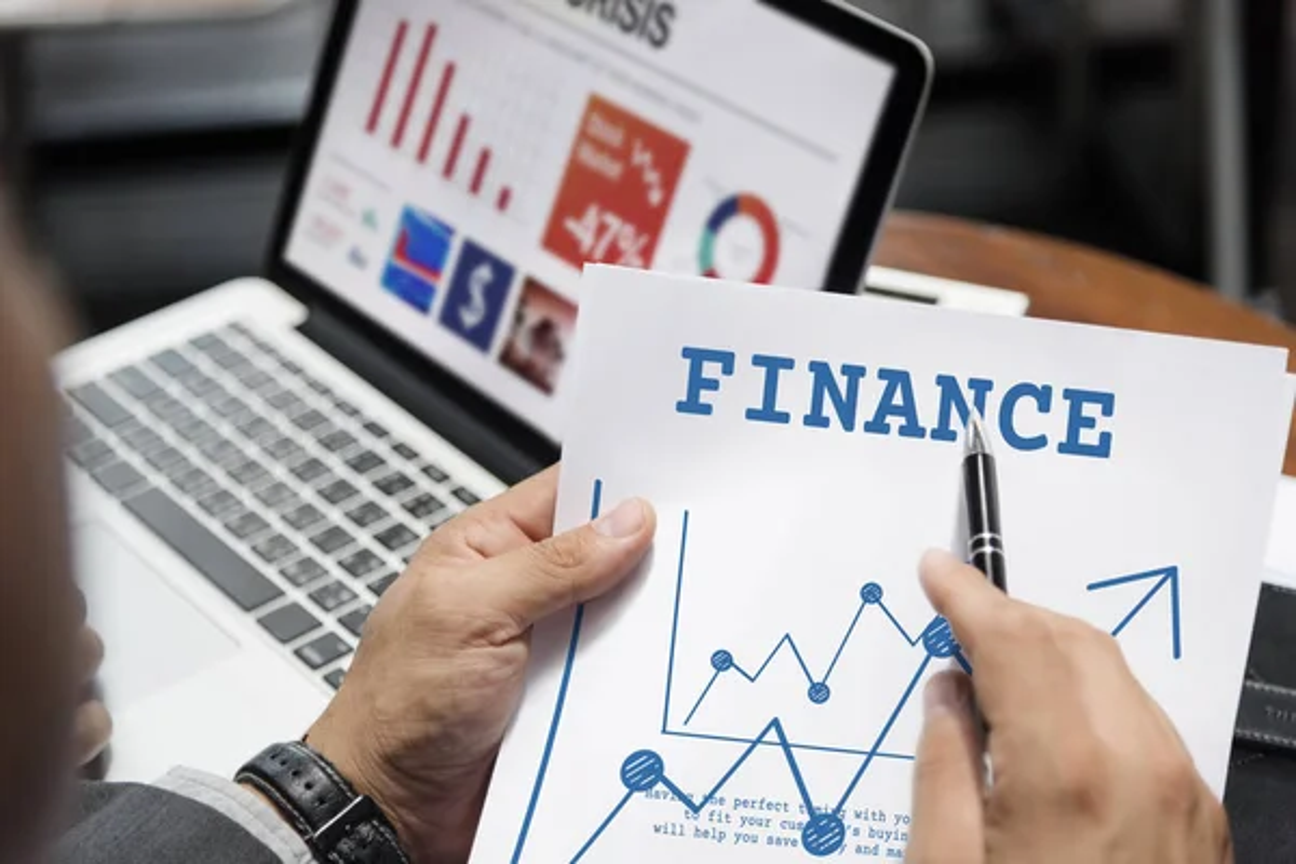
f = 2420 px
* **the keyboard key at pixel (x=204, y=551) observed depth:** 3.9 feet.
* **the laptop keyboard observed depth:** 4.0 feet.
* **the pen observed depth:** 3.1 feet.
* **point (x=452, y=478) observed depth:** 4.0 feet.
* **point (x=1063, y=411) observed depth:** 3.2 feet.
